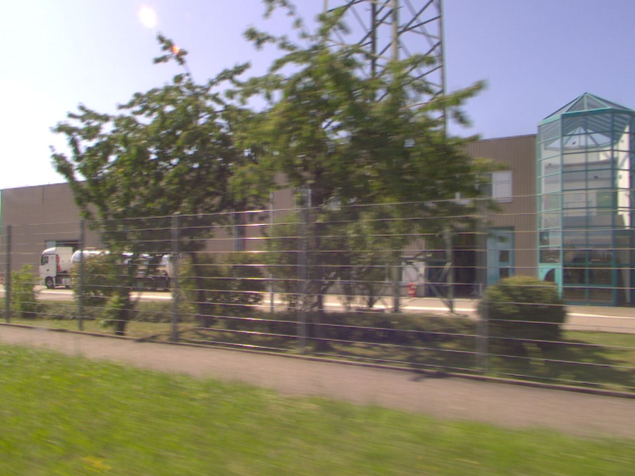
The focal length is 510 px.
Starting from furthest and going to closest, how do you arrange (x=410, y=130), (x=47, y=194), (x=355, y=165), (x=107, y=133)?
(x=47, y=194), (x=107, y=133), (x=355, y=165), (x=410, y=130)

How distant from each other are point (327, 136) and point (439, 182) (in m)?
2.20

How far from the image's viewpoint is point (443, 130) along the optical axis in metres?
7.58

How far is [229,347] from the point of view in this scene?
9638 mm

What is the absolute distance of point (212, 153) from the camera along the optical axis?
1052 cm

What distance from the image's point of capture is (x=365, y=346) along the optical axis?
9.38 m

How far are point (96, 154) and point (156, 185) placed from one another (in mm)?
1335

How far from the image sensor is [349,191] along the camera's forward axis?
8064mm

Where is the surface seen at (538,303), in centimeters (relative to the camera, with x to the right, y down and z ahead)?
(382, 110, 892)

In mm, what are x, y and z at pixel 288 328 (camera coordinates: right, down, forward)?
(-608, 1824, 10460)

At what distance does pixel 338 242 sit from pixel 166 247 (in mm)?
4474

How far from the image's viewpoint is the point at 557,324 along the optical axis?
889 centimetres

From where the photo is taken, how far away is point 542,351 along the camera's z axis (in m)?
8.34

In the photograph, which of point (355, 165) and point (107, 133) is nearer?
point (355, 165)

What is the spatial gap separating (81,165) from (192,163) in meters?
2.30

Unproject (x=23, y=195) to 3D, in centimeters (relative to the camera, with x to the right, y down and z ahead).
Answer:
(-3250, -451, 5462)

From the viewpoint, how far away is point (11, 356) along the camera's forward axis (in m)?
6.28

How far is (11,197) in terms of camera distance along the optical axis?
182 feet

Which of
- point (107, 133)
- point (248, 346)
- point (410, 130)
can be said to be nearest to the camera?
point (410, 130)

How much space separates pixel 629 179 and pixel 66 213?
49180 millimetres

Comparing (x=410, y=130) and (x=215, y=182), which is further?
(x=215, y=182)

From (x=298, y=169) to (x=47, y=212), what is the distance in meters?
52.1

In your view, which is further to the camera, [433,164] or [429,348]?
[429,348]
